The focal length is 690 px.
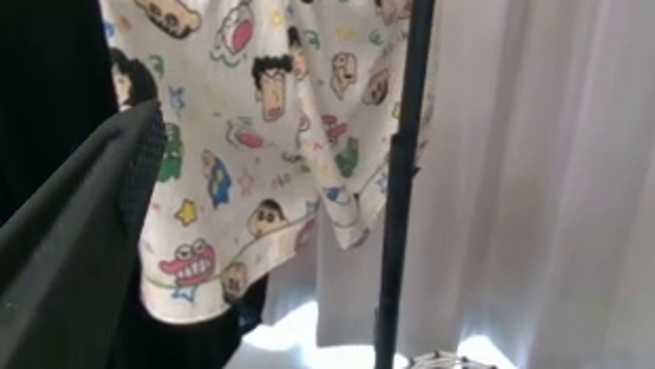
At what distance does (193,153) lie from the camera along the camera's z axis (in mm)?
606

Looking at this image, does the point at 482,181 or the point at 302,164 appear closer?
the point at 302,164

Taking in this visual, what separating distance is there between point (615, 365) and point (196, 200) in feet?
3.53

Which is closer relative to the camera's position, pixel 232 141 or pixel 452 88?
pixel 232 141

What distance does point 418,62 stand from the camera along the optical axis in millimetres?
629

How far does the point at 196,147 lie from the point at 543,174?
755 millimetres

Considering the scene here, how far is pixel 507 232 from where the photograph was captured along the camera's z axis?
126.9 cm

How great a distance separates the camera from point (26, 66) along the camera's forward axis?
59.4 centimetres

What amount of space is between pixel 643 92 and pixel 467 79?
0.906 ft

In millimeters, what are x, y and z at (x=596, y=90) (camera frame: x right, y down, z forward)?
(429, -149, 1057)

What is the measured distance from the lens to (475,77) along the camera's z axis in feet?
3.57

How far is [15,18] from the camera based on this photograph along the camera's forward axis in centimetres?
57.3

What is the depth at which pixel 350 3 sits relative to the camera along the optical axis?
2.030 feet

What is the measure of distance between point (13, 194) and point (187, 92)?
20.6 centimetres

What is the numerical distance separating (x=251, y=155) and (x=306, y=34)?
0.406 ft

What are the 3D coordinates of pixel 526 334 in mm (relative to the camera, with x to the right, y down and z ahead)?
(407, 302, 1392)

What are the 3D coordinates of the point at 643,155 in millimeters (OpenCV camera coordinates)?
(524, -47, 1102)

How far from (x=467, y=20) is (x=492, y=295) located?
0.59 meters

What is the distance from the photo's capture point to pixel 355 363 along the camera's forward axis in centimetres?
137.5

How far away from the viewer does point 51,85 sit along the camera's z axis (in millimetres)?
612

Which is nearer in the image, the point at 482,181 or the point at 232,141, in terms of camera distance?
the point at 232,141
